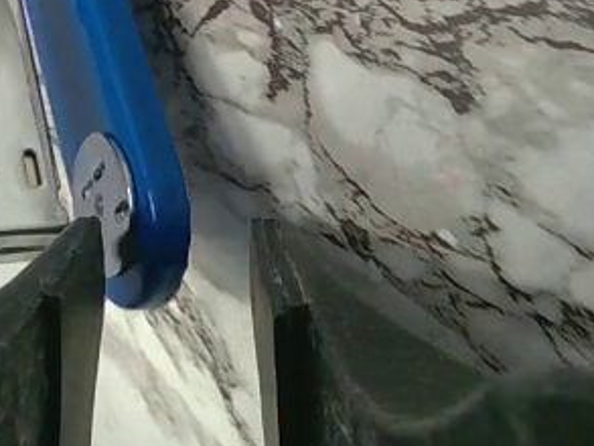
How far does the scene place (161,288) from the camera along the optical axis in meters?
0.148

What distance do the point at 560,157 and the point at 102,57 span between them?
87 mm

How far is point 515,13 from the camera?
10.7 centimetres

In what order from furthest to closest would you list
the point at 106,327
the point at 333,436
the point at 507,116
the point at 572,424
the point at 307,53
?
1. the point at 106,327
2. the point at 307,53
3. the point at 507,116
4. the point at 333,436
5. the point at 572,424

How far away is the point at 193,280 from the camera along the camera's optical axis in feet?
0.598

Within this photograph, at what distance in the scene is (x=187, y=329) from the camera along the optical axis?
0.620 ft

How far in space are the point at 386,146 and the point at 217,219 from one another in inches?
2.05

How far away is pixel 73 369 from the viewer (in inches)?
4.27

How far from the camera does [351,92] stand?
132mm

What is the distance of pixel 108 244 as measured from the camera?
15.0 cm

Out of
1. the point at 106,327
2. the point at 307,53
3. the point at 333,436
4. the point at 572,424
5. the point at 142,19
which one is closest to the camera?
the point at 572,424

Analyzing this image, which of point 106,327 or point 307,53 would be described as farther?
point 106,327

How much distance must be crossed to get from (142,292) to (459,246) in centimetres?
5.9

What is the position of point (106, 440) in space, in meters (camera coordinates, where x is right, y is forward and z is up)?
(-0.056, 0.237, -0.063)

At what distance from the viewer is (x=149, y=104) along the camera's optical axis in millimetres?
149

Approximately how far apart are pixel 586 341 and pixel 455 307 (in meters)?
0.021

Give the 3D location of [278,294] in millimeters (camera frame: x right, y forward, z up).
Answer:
(-3, 107, -9)

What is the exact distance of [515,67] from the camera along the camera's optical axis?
10.9 centimetres

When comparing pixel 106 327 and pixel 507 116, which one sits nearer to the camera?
pixel 507 116

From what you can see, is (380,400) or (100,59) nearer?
(380,400)

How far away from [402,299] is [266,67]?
0.159 ft

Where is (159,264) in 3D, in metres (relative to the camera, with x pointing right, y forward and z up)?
(-0.025, 0.144, -0.007)

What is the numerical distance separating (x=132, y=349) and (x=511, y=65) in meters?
0.137
